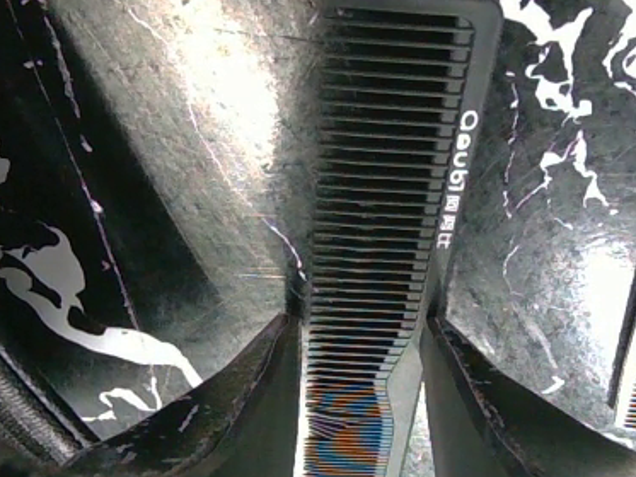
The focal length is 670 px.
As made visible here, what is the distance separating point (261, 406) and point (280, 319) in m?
0.05

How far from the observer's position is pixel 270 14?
0.369 ft

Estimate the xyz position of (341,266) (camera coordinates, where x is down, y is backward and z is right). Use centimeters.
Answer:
(0.6, -14.2, 0.5)

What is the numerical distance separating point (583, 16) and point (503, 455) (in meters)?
0.07

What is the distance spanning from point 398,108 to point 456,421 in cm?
5.5

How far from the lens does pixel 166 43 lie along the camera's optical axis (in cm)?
11.8

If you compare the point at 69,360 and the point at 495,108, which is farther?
the point at 69,360

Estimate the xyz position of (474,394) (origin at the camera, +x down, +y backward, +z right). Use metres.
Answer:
(0.023, -0.096, 0.023)

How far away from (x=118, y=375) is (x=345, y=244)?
0.246 feet

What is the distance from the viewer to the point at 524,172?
12.4 centimetres

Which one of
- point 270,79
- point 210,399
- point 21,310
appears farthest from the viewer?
point 21,310

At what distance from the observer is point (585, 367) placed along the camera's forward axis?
0.15 metres

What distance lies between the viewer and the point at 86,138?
0.433ft

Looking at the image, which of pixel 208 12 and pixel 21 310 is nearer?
pixel 208 12

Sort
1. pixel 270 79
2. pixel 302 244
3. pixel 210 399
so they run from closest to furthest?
pixel 210 399 < pixel 270 79 < pixel 302 244

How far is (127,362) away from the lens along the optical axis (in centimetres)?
17.0

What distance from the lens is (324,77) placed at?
4.64 inches

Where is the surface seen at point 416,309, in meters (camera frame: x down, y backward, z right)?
(0.016, -0.146, 0.022)

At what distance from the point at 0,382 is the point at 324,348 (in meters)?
0.07

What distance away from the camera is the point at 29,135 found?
13.3 cm

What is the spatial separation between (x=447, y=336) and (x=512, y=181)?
1.27 inches

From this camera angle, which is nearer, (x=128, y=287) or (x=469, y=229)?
(x=469, y=229)

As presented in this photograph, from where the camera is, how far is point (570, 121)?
11.7cm
